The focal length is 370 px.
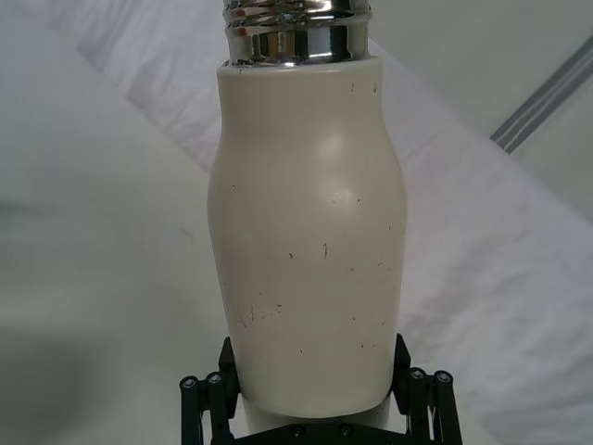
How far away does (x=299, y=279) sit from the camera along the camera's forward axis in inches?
4.49

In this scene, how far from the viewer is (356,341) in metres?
0.129

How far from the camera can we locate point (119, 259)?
0.333 m

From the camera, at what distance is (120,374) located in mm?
251

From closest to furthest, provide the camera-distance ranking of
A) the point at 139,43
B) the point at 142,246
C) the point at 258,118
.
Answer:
the point at 258,118, the point at 142,246, the point at 139,43

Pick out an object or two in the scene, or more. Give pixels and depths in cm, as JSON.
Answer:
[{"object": "thermos", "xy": [309, 232], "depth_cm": 10.7}]

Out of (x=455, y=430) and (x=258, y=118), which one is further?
(x=455, y=430)

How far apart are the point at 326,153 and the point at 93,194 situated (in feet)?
1.166

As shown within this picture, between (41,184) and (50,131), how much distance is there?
110 millimetres

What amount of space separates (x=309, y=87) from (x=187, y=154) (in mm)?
559

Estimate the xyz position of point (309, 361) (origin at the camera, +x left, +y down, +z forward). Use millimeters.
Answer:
(-4, 47, 129)

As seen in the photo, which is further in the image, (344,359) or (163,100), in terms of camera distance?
(163,100)

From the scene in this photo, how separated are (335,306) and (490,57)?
682 mm

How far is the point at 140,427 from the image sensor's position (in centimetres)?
23.3

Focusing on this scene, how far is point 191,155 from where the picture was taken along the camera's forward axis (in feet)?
2.038

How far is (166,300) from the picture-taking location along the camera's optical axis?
1.083ft

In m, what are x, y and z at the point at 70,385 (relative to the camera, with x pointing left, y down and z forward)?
(0.143, 0.098, 0.227)

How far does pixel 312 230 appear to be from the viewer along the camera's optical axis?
107mm
